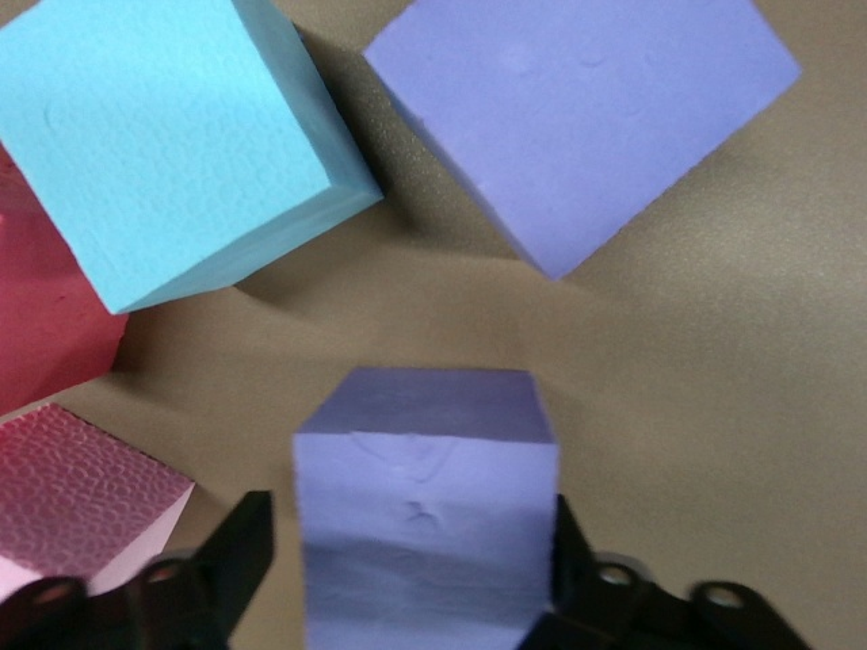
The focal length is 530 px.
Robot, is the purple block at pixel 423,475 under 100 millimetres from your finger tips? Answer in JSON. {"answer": true}
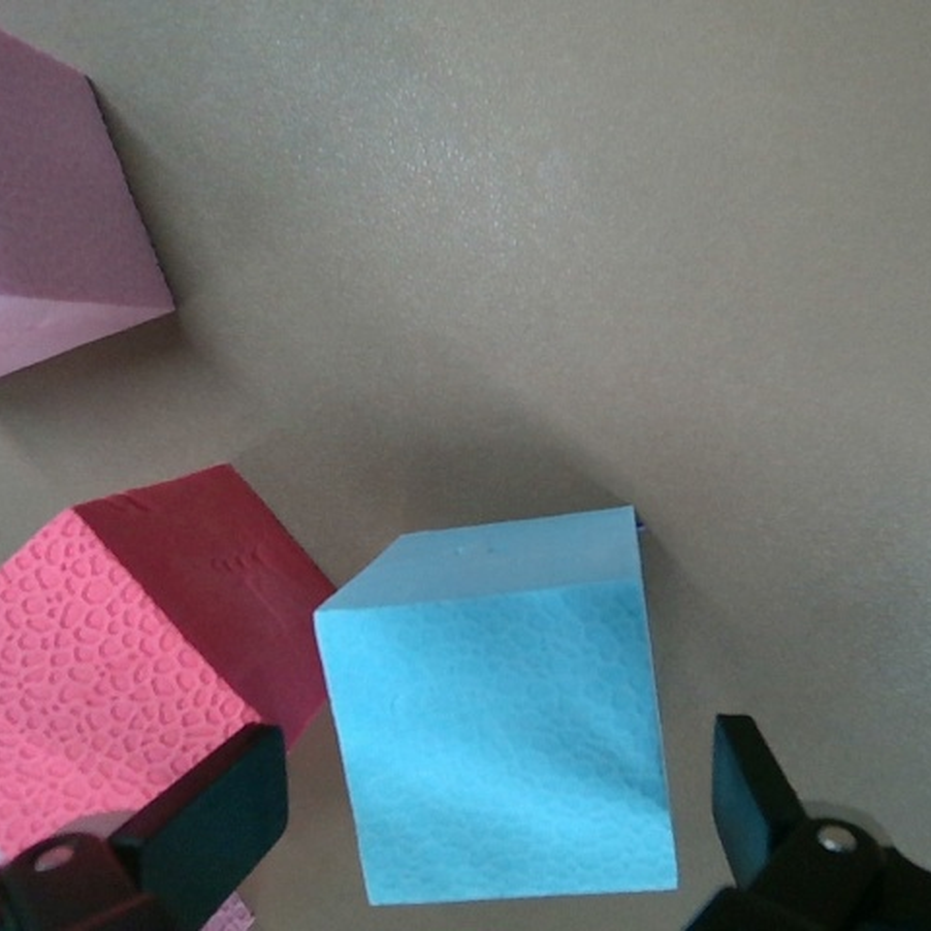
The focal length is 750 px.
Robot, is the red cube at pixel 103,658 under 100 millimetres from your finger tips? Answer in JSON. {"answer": true}
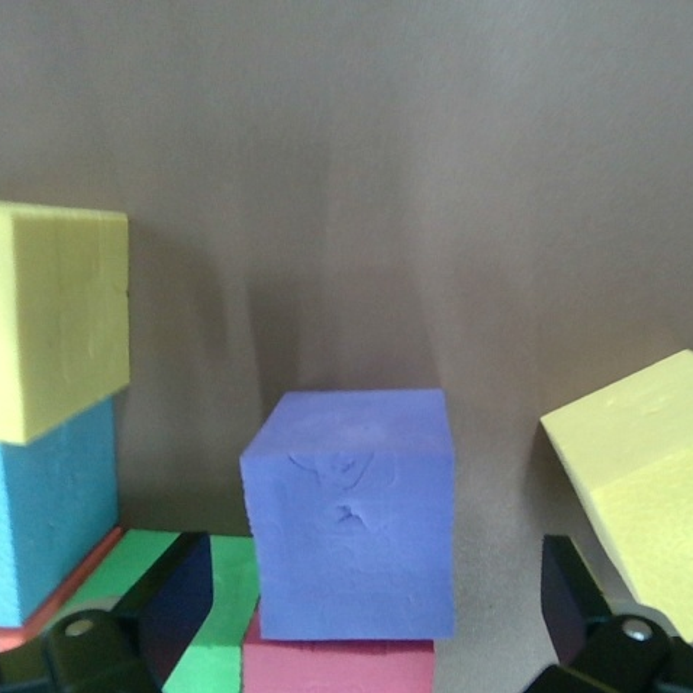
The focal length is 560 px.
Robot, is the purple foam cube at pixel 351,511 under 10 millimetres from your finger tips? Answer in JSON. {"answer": false}
